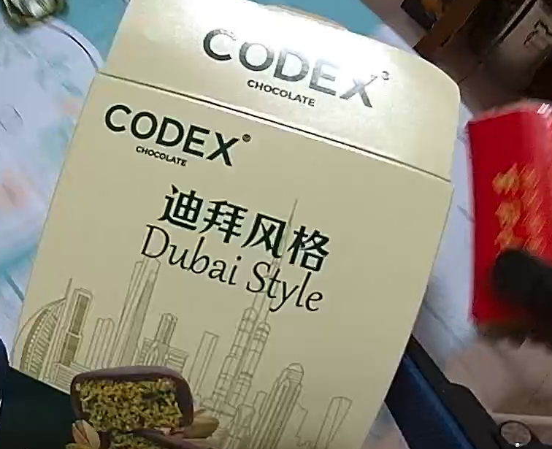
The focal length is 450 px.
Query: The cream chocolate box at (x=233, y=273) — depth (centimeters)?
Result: 8.6 centimeters, roughly.
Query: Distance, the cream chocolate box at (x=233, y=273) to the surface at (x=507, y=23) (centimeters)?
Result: ~144.3 centimeters
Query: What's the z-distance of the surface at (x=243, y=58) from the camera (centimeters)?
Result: That's 8.8 centimeters.
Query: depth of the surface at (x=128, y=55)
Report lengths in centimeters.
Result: Estimated at 8.5 centimeters.
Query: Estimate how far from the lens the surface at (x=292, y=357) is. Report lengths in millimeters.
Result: The camera is 87 millimeters from the surface at (x=292, y=357).
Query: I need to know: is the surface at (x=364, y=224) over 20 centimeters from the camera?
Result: nope
